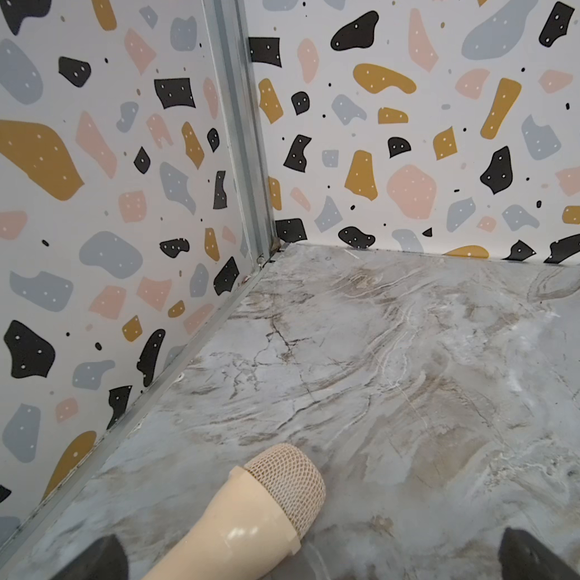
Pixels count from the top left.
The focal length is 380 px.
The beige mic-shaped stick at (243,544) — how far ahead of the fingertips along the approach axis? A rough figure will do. 5 cm
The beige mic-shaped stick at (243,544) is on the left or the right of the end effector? left
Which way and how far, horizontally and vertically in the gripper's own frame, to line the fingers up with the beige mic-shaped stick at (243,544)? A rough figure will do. left by 3 cm; down by 6 cm
